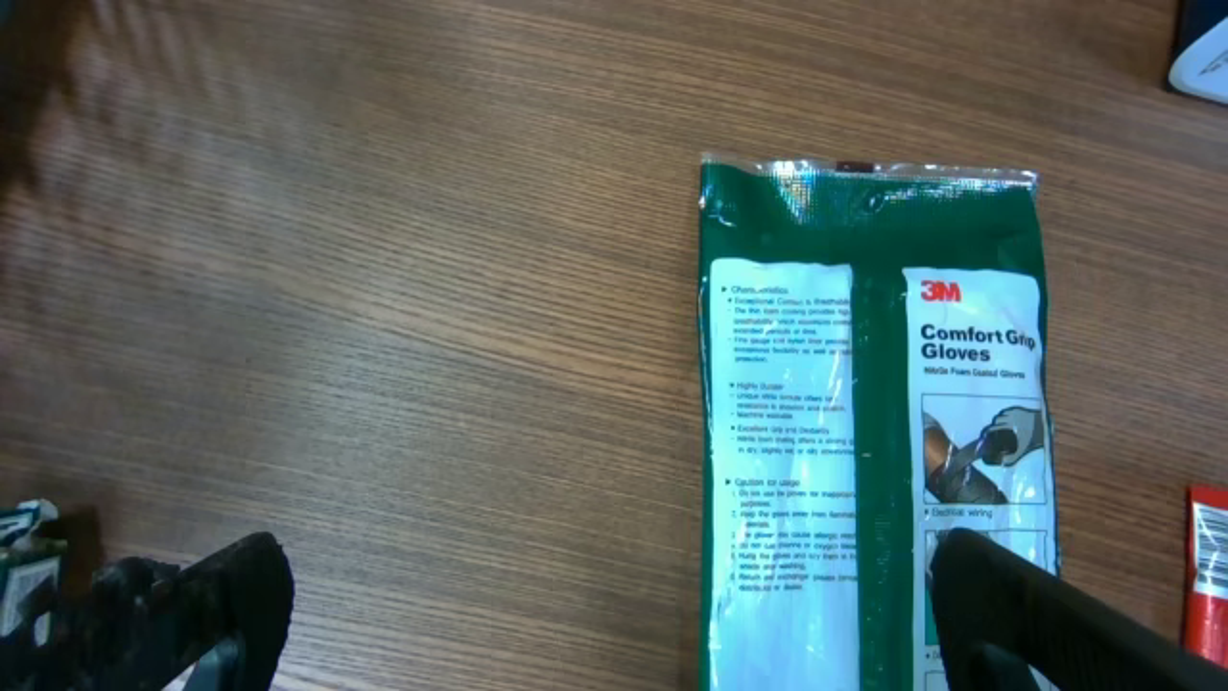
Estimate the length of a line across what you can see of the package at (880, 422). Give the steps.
Physical size ≈ 12.8 cm
Endpoints: (707, 424), (1049, 422)
Size in the image = √((1049 − 707)² + (424 − 422)²) = 342 px
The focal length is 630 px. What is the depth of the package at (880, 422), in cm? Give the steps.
Distance from the camera = focal length × physical size ÷ size in the image = 630 × 12.8 ÷ 342 = 23.6 cm
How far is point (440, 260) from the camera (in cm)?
23.7
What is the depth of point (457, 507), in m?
0.226
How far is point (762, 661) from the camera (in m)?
0.209
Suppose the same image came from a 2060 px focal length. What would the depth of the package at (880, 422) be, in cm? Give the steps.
Distance from the camera = focal length × physical size ÷ size in the image = 2060 × 12.8 ÷ 342 = 77.1 cm
